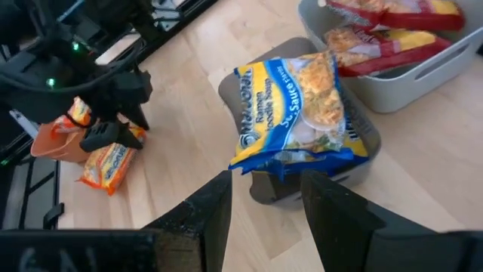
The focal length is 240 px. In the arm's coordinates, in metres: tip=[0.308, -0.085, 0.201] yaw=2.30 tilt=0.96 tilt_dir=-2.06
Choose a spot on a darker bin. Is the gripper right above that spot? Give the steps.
Darker bin: pixel (362, 163)
Going straight down, the gripper lands at: (335, 237)
Gap right in the picture ≈ 0.045 m
Gap up in the picture ≈ 0.055 m
Picture right, in the arm's axes = (cos(yaw), sin(yaw)) = (cos(2.30), sin(2.30)) = (-0.666, 0.746)
Picture up, in the arm's axes = (-sin(yaw), cos(yaw)) = (-0.746, -0.666)
Move = gap right × picture right + gap up × picture up = 0.045 × (-0.666, 0.746) + 0.055 × (-0.746, -0.666) = (-0.071, -0.003) m
New position = tip + move = (0.308, -0.085) + (-0.071, -0.003) = (0.237, -0.088) m
Distance to move = √((-0.071)² + (-0.003)²) = 0.071 m
Lined up (within 0.02 m)? 0.071 ≥ 0.02, so no
